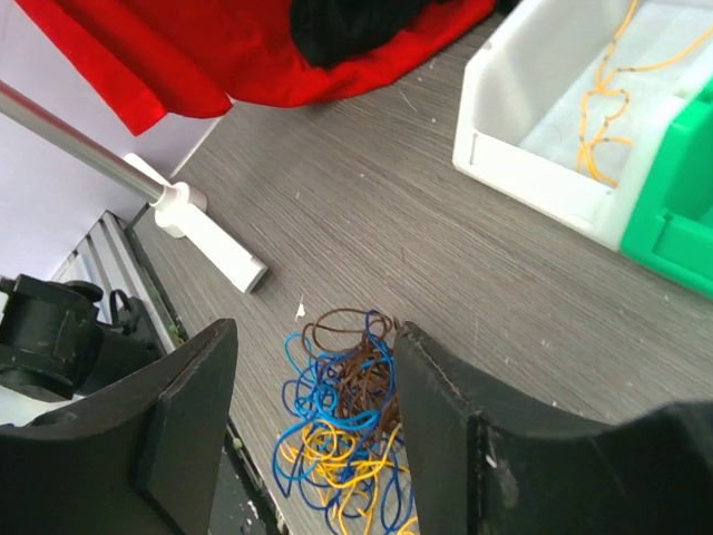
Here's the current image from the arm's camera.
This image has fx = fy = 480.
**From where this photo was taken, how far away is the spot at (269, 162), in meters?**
Around 0.501 m.

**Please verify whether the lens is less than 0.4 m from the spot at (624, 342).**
Yes.

